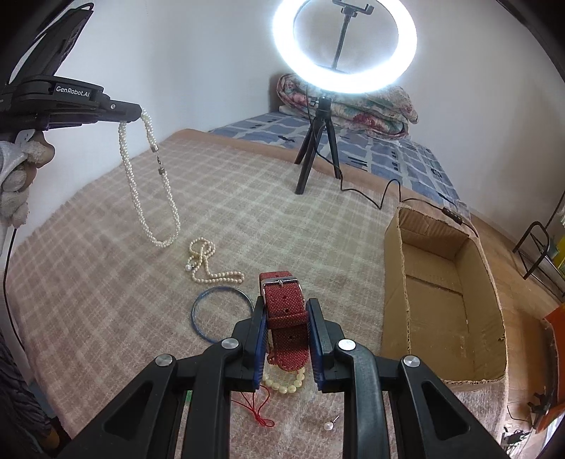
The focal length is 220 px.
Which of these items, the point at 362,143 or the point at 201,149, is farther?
the point at 362,143

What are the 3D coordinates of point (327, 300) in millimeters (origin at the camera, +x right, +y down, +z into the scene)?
(50, 64, 245)

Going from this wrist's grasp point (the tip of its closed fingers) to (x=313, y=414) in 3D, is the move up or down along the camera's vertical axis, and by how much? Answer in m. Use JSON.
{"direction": "down", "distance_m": 0.118}

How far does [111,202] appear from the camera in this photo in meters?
0.328

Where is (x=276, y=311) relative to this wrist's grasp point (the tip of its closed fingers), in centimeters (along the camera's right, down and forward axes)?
(-0.5, -0.5, -2.7)

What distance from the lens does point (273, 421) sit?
0.146 meters

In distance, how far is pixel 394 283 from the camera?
0.226 metres

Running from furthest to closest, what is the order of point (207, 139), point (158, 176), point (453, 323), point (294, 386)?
point (207, 139), point (158, 176), point (453, 323), point (294, 386)

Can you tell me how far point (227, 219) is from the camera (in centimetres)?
32.8

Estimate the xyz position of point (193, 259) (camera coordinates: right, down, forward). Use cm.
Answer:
(-11.8, 1.8, 26.6)

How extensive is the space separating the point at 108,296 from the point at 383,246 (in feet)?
1.337

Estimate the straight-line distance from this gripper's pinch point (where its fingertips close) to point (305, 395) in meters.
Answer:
0.111

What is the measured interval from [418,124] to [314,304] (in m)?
1.636

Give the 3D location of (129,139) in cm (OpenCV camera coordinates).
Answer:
(-43.3, -29.7, 44.1)

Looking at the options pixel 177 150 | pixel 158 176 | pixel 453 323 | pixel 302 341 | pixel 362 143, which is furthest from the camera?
pixel 362 143

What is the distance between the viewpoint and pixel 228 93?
0.715 m

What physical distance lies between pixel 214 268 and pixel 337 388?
0.223 m

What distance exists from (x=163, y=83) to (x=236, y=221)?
53.5 centimetres

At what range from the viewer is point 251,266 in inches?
10.62

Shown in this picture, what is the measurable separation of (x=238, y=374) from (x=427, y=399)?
0.066m

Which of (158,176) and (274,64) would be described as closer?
(158,176)

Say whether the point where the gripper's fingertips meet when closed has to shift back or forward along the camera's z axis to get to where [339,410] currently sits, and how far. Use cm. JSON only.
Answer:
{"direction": "forward", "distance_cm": 2.8}

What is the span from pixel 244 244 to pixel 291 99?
1.022 m

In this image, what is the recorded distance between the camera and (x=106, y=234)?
0.271 meters

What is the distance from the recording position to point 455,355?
7.36 inches

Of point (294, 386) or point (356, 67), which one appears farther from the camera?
point (356, 67)

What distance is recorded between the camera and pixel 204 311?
21.8 cm
